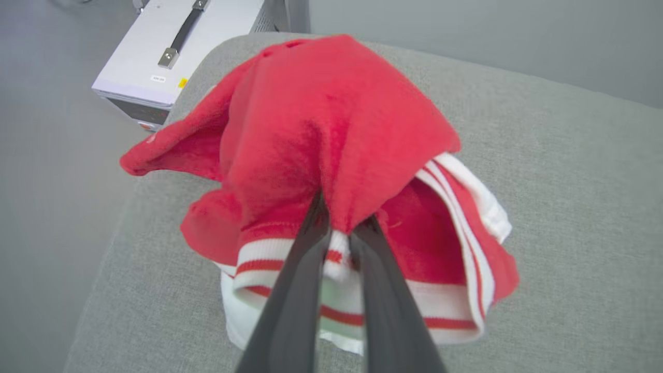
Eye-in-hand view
Distance from the spot at column 71, row 257 to the spot at column 95, row 84 (centimetres)? A rough figure will do. Reply in plain English. Answer: A straight line from the spot at column 95, row 84 to the spot at column 71, row 257 would be 41 centimetres long.
i need the depth for the spot at column 90, row 112
Answer in centimetres. A rough figure will do. Reply in plain English. Answer: In this image, the depth of the spot at column 90, row 112 is roughly 69 centimetres.
The spot at column 95, row 84 nearer to the lens than the spot at column 564, row 108? Return a boolean. Answer: False
Estimate how far from the lens the spot at column 80, row 284 is. Answer in centimetres. A rough figure will do. Reply in plain English. Answer: By my estimate, the spot at column 80, row 284 is 55 centimetres from the camera.
